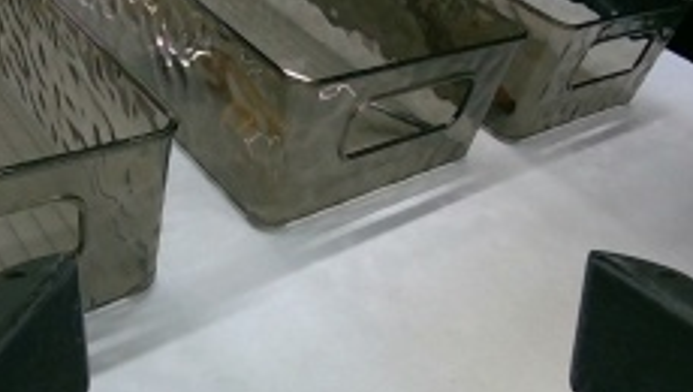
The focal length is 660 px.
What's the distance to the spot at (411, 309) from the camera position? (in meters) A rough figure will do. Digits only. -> 0.28
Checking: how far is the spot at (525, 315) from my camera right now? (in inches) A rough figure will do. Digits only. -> 12
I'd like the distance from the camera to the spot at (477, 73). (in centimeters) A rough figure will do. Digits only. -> 33
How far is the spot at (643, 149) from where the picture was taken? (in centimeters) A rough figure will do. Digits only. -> 45
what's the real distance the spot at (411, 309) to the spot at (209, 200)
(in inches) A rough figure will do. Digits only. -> 4
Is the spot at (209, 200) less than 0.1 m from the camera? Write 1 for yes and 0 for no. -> 0
